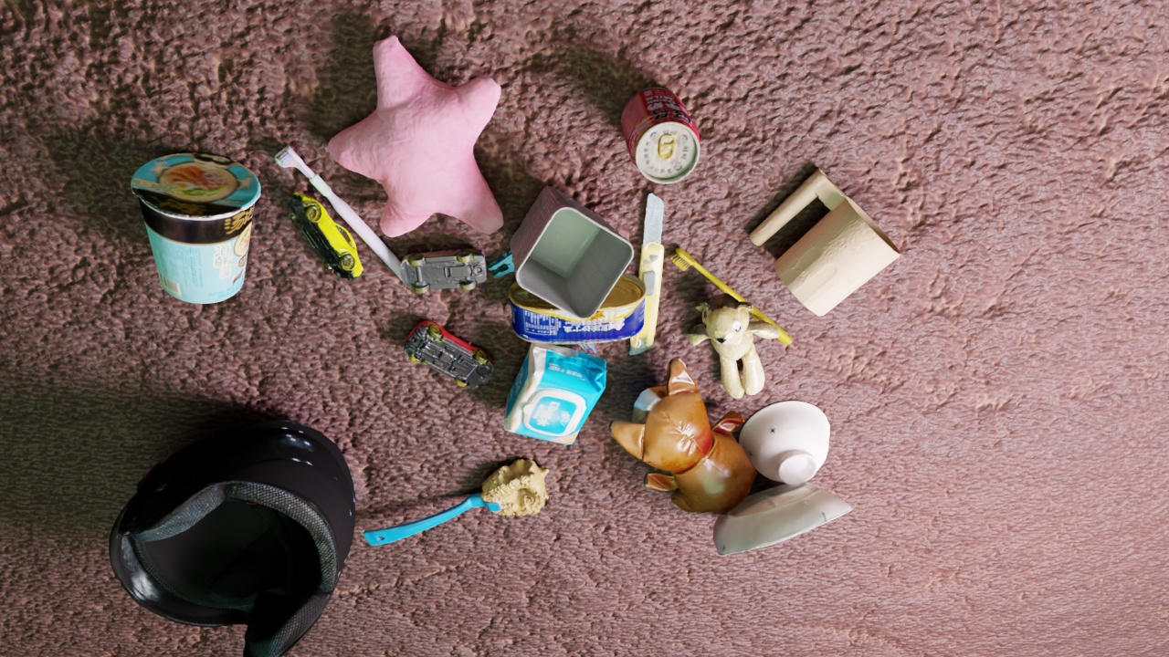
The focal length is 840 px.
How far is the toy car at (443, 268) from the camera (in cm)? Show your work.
Edge pixels: (400, 275), (487, 267)
True span parallel to the image plane ≈ 9.3 cm
Apparent span = √((487 − 400)² + (275 − 267)²) = 87 px
Distance = focal length × true span / apparent span = 840 × 9.3 / 87 = 89.8 cm
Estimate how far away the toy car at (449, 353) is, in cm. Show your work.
Edge pixels: (408, 334), (490, 377)
True span parallel to the image plane ≈ 10.6 cm
Apparent span = √((490 − 408)² + (377 − 334)²) = 93 px
Distance = focal length × true span / apparent span = 840 × 10.6 / 93 = 95.7 cm
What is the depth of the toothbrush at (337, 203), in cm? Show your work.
Edge pixels: (279, 150), (401, 271)
True span parallel to the image plane ≈ 17.7 cm
Apparent span = √((401 − 279)² + (271 − 150)²) = 172 px
Distance = focal length × true span / apparent span = 840 × 17.7 / 172 = 86.4 cm
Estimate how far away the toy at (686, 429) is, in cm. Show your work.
Edge pixels: (641, 393), (747, 494)
True span parallel to the image plane ≈ 17.6 cm
Apparent span = √((747 − 641)² + (494 − 393)²) = 146 px
Distance = focal length × true span / apparent span = 840 × 17.6 / 146 = 101.3 cm
